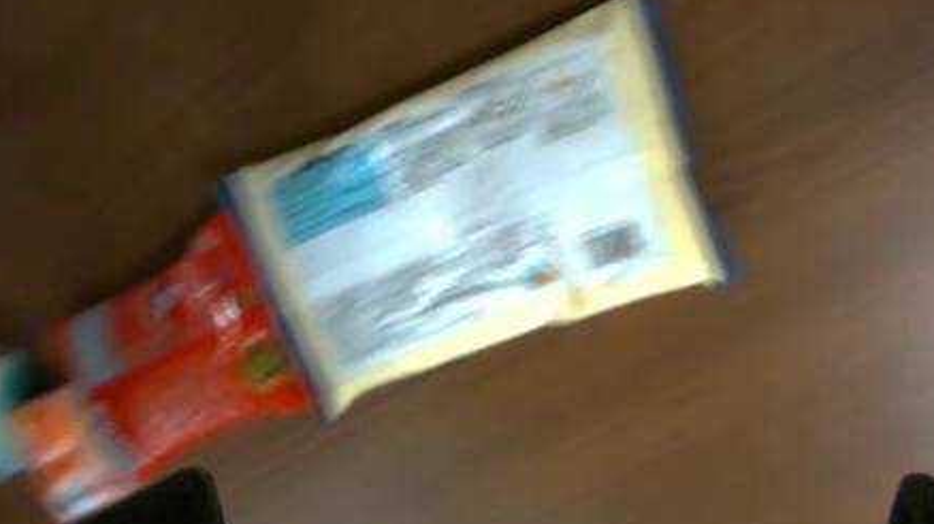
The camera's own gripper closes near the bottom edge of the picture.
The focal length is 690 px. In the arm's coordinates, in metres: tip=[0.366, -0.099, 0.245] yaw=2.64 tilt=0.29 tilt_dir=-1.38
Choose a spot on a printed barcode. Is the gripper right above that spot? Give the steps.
Printed barcode: at (613, 246)
Spot straight below the gripper: (650, 235)
Offset right in the picture ≈ -0.016 m
Offset up in the picture ≈ -0.006 m
Picture right, in the arm's axes = (cos(yaw), sin(yaw)) = (cos(2.64), sin(2.64)) = (-0.877, 0.481)
Picture up, in the arm's axes = (-sin(yaw), cos(yaw)) = (-0.481, -0.877)
Move = offset right × picture right + offset up × picture up = -0.016 × (-0.877, 0.481) + (-0.006) × (-0.481, -0.877) = (0.017, -0.002) m
New position = tip + move = (0.366, -0.099) + (0.017, -0.002) = (0.383, -0.101) m
Length of the move = √(0.017² + (-0.002)²) = 0.017 m
Lined up (within 0.02 m)? 0.017 < 0.02, so yes
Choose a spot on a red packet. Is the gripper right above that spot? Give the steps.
Red packet: at (171, 361)
Spot straight below the gripper: (650, 235)
Offset right in the picture ≈ -0.251 m
Offset up in the picture ≈ -0.077 m
Picture right, in the arm's axes = (cos(yaw), sin(yaw)) = (cos(2.64), sin(2.64)) = (-0.877, 0.481)
Picture up, in the arm's axes = (-sin(yaw), cos(yaw)) = (-0.481, -0.877)
Move = offset right × picture right + offset up × picture up = -0.251 × (-0.877, 0.481) + (-0.077) × (-0.481, -0.877) = (0.257, -0.053) m
New position = tip + move = (0.366, -0.099) + (0.257, -0.053) = (0.623, -0.152) m
Length of the move = √(0.257² + (-0.053)²) = 0.262 m
Lined up (within 0.02 m)? 0.262 ≥ 0.02, so no
